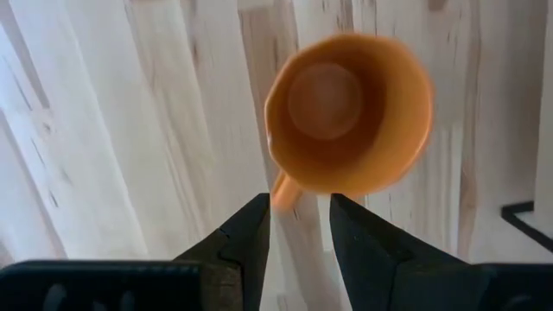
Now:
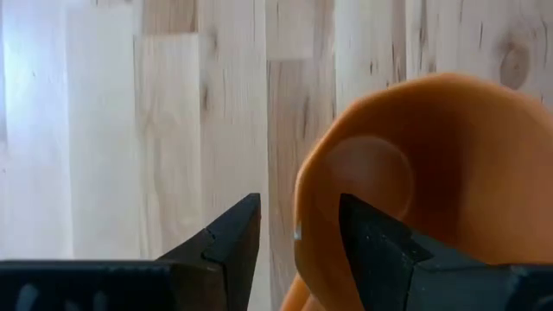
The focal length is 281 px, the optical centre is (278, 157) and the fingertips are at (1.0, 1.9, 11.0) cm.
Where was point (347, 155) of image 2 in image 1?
[311, 79]
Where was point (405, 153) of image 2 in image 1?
[355, 75]
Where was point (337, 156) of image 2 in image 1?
[303, 81]
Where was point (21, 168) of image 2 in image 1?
[67, 127]
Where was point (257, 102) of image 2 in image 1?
[236, 48]
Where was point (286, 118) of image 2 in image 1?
[261, 59]
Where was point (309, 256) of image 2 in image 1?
[285, 152]
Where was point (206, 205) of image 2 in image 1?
[212, 135]
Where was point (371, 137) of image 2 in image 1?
[328, 64]
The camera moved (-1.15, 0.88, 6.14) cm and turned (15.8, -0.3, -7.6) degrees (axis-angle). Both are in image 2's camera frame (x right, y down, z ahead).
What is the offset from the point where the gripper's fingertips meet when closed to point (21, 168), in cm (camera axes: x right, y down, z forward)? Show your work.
Match in image 1: (67, 127)
Lens distortion: small
Corrected for the turn = (67, 127) rotated by (-15.8, 0.3, 7.6) degrees = (71, 177)
Shift in x = 71 − 21 = 50 px
Pixels from centre = 71 − 278 = -207 px
Depth = (focal length × move right − pixels from centre × move ahead) / shift = (281 × (-1.15) − (-207) × 6.14) / 50 = (-323.15 − (-1270.98)) / 50 = 947.83 / 50 = 19.0 cm
Right of the camera ≈ -17.7 cm
Down from the camera ≈ 0.7 cm
From the fingertips = (right, down, depth) − fingertips = (-17.7, 0.7, 19.0) − (1.0, 1.9, 11.0) = (-18.7, -1.2, 8.0) cm
Between the fingers? no
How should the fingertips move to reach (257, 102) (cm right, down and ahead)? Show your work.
Match in image 1: (236, 48)
Lens distortion: small
Corrected for the turn = (236, 48) rotated by (-15.8, 0.3, 7.6) degrees = (249, 126)
Shift in y = 126 − 102 = 24 px
Pixels from centre = 126 − 157 = -31 px
Depth = (focal length × move down − pixels from centre × move ahead) / shift = (281 × 0.88 − (-31) × 6.14) / 24 = (247.28 − (-190.34)) / 24 = 437.62 / 24 = 18.2 cm
Right of the camera = (x − centre x) × depth / focal length = (257 − 278) × 18.2 / 281 = -1.4 cm
Down from the camera = (y − centre y) × depth / focal length = (102 − 157) × 18.2 / 281 = -3.6 cm
From the fingertips = (right, down, depth) − fingertips = (-1.4, -3.6, 18.2) − (1.0, 1.9, 11.0) = (-2.4, -5.5, 7.2) cm
Between the fingers? no
